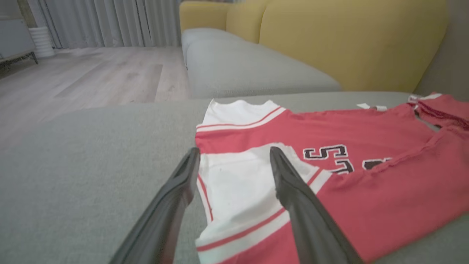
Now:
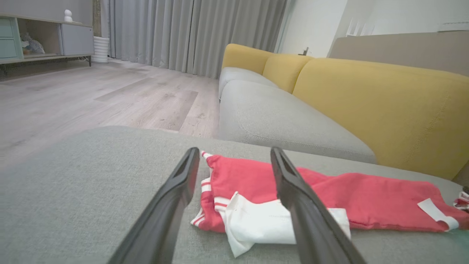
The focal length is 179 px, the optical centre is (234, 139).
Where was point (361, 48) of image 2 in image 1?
out of view
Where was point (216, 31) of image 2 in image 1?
out of view
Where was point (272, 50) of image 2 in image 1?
[231, 0]
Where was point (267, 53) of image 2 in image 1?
[225, 5]
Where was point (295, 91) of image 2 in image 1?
[261, 40]
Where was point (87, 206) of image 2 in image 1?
[68, 174]
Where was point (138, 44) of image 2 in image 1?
[81, 26]
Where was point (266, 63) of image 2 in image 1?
[227, 16]
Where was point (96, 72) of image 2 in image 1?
[46, 68]
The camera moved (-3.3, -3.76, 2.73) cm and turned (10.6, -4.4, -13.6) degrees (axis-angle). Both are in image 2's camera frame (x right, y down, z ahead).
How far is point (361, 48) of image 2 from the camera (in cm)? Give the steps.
In image 1: out of view, so can't triangulate
Depth by eye ≈ 128.4 cm
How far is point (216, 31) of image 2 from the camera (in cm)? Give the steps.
In image 1: out of view, so can't triangulate
Depth by eye ≈ 315.8 cm
